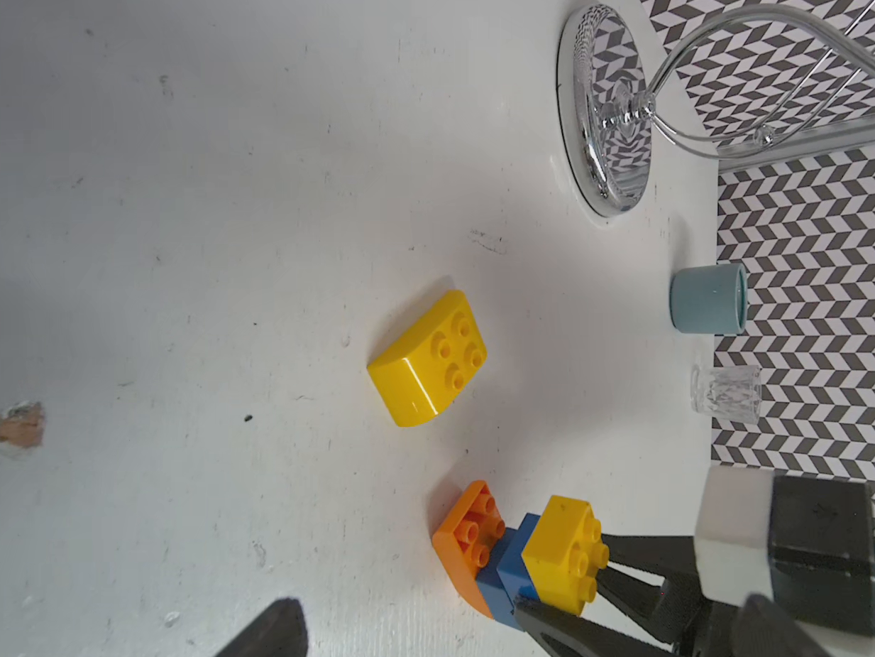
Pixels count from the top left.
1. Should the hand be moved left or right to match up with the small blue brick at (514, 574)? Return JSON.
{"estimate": "right"}
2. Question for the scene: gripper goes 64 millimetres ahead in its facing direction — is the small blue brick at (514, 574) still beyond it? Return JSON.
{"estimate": true}
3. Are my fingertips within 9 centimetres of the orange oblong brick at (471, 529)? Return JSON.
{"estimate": false}
